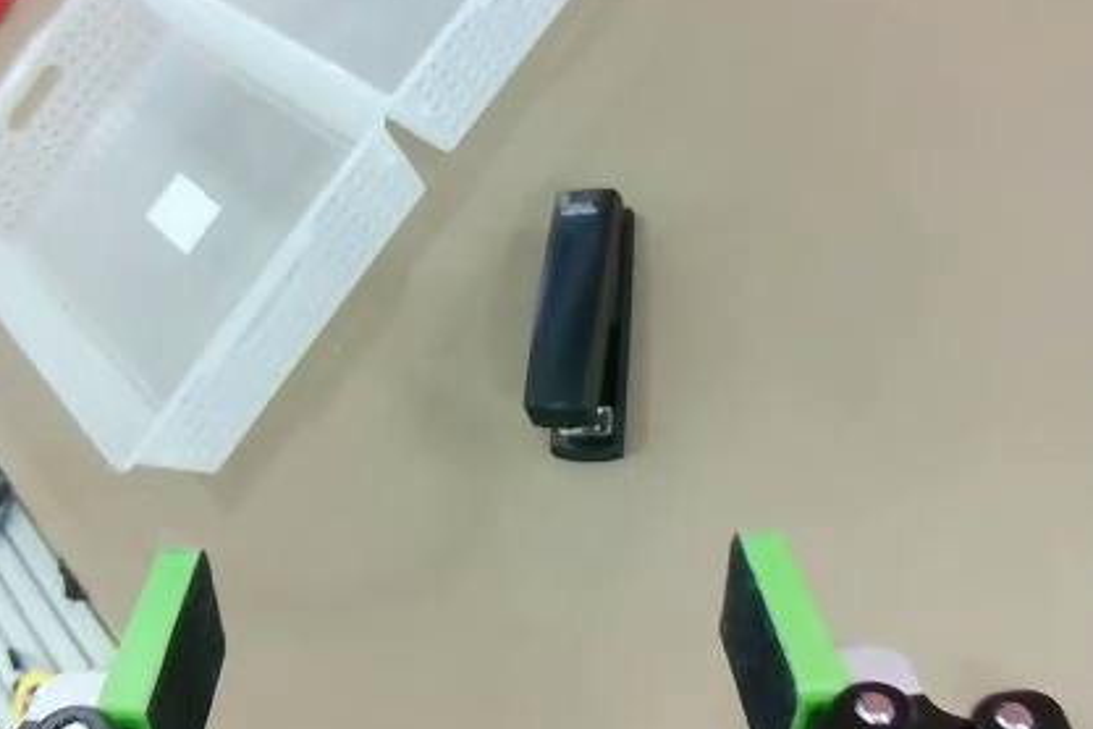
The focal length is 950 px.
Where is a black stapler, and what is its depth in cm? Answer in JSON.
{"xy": [580, 329], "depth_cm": 38.4}
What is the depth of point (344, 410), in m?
0.476
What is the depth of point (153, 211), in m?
0.577
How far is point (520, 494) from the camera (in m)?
0.425
